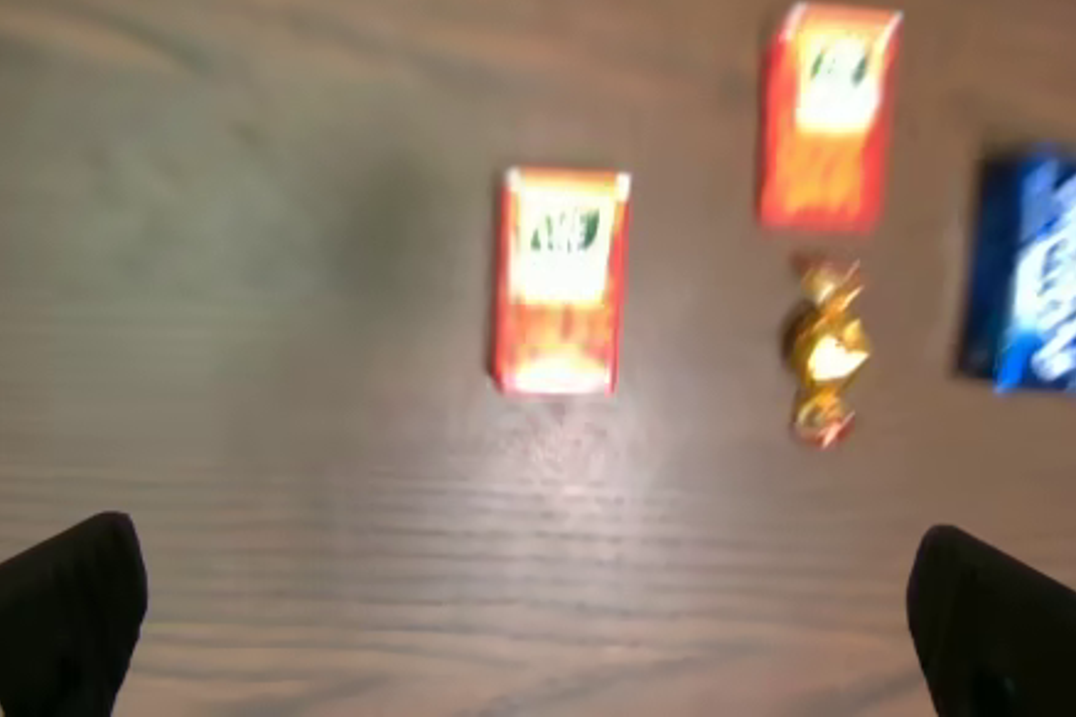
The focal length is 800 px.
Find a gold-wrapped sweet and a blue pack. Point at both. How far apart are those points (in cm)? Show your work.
Gold-wrapped sweet: at (829, 344), depth ≈ 25.0 cm
Blue pack: at (1050, 273), depth ≈ 24.1 cm
Gap across the image ≈ 6.9 cm
Depth gap = 25.0 − 24.1 = 0.9 cm
Total distance = √(gap across the image² + depth gap²) = √(6.9² + 0.9²) = 7.0 cm
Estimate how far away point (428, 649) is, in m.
0.242
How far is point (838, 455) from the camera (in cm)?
25.9
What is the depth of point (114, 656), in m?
0.095
